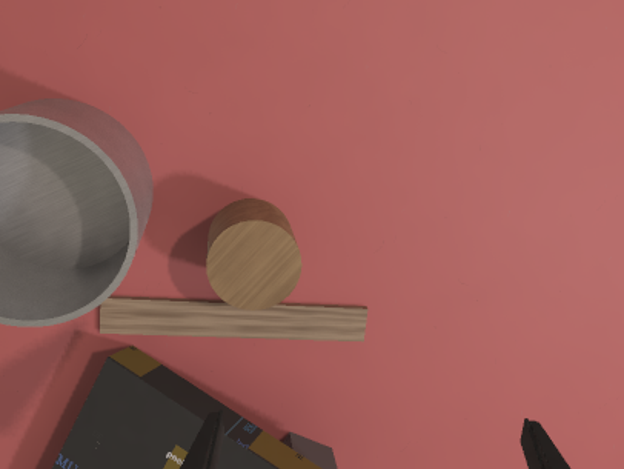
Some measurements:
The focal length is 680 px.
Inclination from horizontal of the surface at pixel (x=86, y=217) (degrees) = 0
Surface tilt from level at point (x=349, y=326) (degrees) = 0
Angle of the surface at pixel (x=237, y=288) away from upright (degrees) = 90
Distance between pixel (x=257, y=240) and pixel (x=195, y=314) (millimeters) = 97
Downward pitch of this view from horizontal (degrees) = 72
